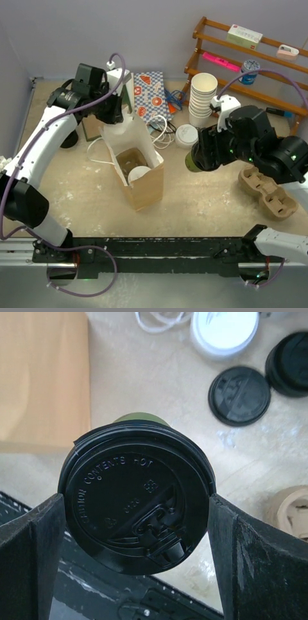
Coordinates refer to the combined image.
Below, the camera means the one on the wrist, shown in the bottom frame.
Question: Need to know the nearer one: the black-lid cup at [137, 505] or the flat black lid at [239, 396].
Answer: It's the black-lid cup.

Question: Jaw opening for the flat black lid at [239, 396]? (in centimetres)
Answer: Best guess: 8.7 centimeters.

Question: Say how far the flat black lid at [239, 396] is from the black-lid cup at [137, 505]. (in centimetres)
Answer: Around 32.4 centimeters, point to point.

